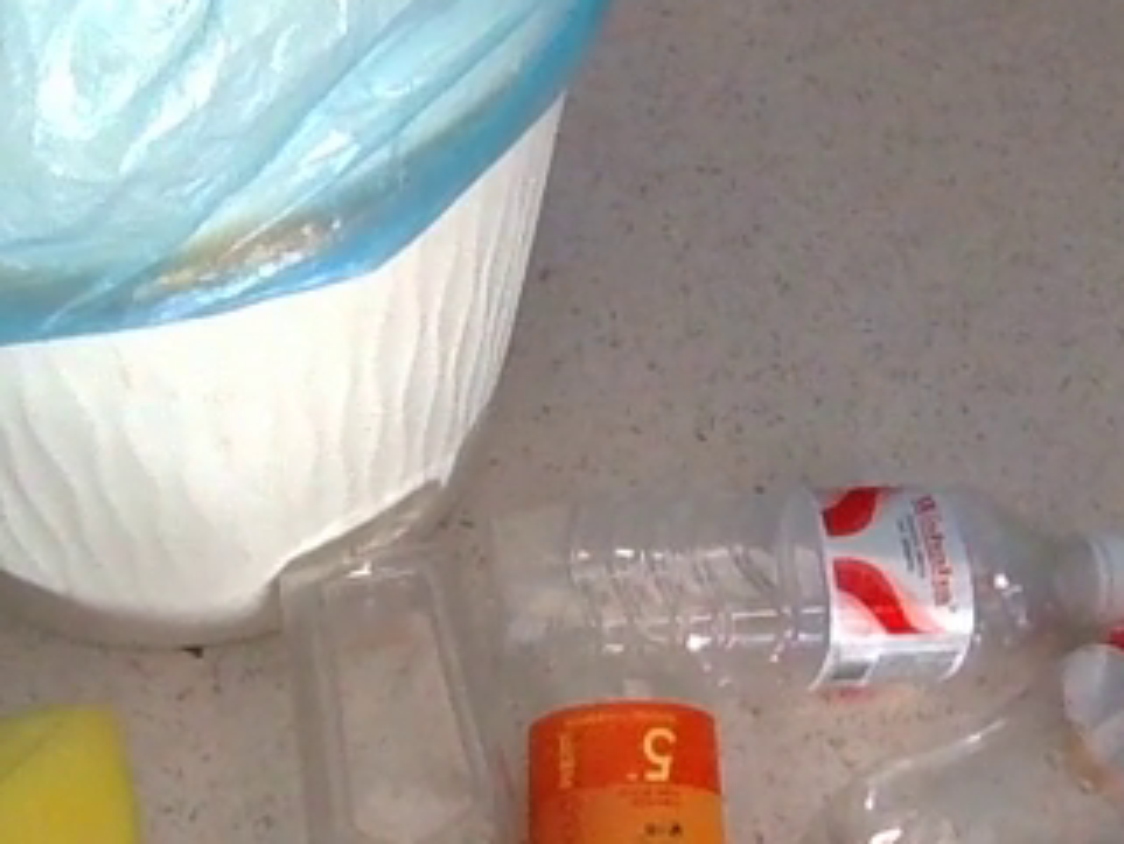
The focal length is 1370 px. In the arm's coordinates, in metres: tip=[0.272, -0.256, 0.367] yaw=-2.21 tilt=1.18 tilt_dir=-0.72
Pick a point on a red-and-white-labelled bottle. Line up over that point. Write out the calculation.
Red-and-white-labelled bottle: pixel (891, 569)
Going straight down, the gripper lands: below the image
Offset right in the image ≈ 0.121 m
Offset up in the image ≈ 0.181 m
Image right, in the arm's axes = (cos(yaw), sin(yaw)) = (cos(-2.21), sin(-2.21)) = (-0.597, -0.803)
Image up, in the arm's axes = (-sin(yaw), cos(yaw)) = (0.803, -0.597)
Move = offset right × image right + offset up × image up = 0.121 × (-0.597, -0.803) + 0.181 × (0.803, -0.597) = (0.073, -0.205) m
New position = tip + move = (0.272, -0.256) + (0.073, -0.205) = (0.345, -0.461) m
Distance to move = √(0.073² + (-0.205)²) = 0.218 m
Lined up to begin with (within 0.02 m)? 0.218 ≥ 0.02, so no
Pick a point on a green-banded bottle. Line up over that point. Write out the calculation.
Green-banded bottle: pixel (404, 796)
Going straight down, the gripper lands: below the image
Offset right in the image ≈ -0.024 m
Offset up in the image ≈ 0.102 m
Image right, in the arm's axes = (cos(yaw), sin(yaw)) = (cos(-2.21), sin(-2.21)) = (-0.597, -0.803)
Image up, in the arm's axes = (-sin(yaw), cos(yaw)) = (0.803, -0.597)
Move = offset right × image right + offset up × image up = -0.024 × (-0.597, -0.803) + 0.102 × (0.803, -0.597) = (0.096, -0.042) m
New position = tip + move = (0.272, -0.256) + (0.096, -0.042) = (0.368, -0.298) m
Distance to move = √(0.096² + (-0.042)²) = 0.105 m
Lined up to begin with (within 0.02 m)? 0.105 ≥ 0.02, so no
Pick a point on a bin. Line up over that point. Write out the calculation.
Bin: pixel (173, 436)
Going straight down, the gripper lands: below the image
Offset right in the image ≈ -0.090 m
Offset up in the image ≈ 0.151 m
Image right, in the arm's axes = (cos(yaw), sin(yaw)) = (cos(-2.21), sin(-2.21)) = (-0.597, -0.803)
Image up, in the arm's axes = (-sin(yaw), cos(yaw)) = (0.803, -0.597)
Move = offset right × image right + offset up × image up = -0.090 × (-0.597, -0.803) + 0.151 × (0.803, -0.597) = (0.175, -0.018) m
New position = tip + move = (0.272, -0.256) + (0.175, -0.018) = (0.447, -0.274) m
Distance to move = √(0.175² + (-0.018)²) = 0.176 m
Lined up to begin with (within 0.02 m)? 0.176 ≥ 0.02, so no
